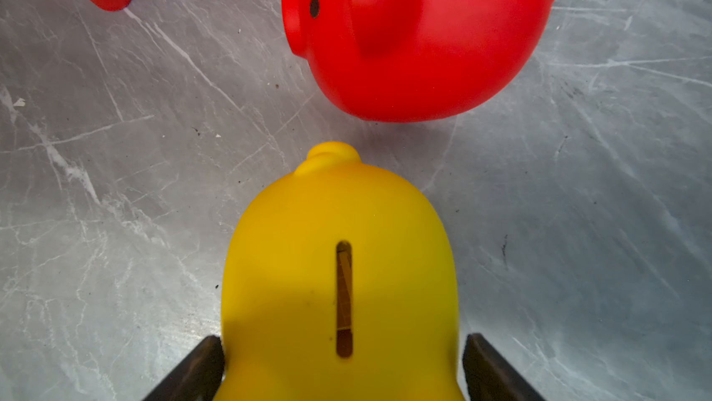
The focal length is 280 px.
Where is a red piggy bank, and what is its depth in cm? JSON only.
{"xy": [413, 26], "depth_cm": 9.8}
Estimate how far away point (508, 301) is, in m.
0.18
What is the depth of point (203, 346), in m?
0.09
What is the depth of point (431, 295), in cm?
9.1
